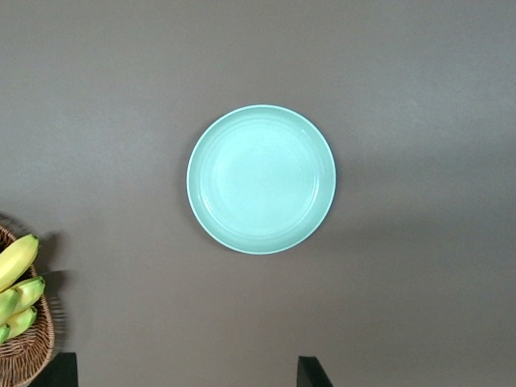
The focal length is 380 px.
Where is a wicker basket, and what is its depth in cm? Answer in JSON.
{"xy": [8, 367], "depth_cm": 58.2}
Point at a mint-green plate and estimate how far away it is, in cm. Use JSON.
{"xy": [260, 171], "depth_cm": 51.5}
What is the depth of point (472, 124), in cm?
50.0
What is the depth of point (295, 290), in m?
0.555
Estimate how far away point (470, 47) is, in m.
0.481
